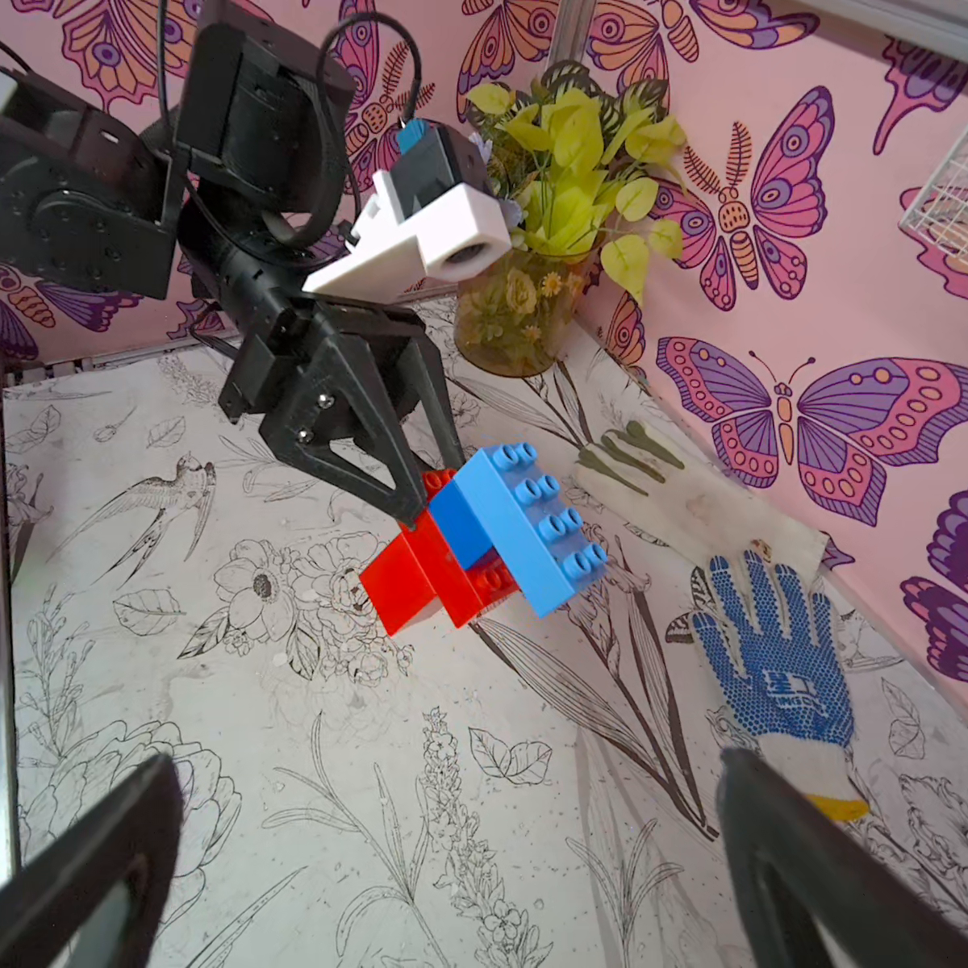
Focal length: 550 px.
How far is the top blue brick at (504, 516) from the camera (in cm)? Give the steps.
Actual span ≈ 6.2 cm
Opposite edges: (468, 462), (564, 603)
Span in the image = √((564 - 468)² + (603 - 462)²) = 171 px
Distance from the camera = focal length · actual span / span in the image = 550 · 6.2 / 171 = 19.9 cm
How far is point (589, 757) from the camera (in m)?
0.428
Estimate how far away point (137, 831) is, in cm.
8.3
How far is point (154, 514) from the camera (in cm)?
50.9
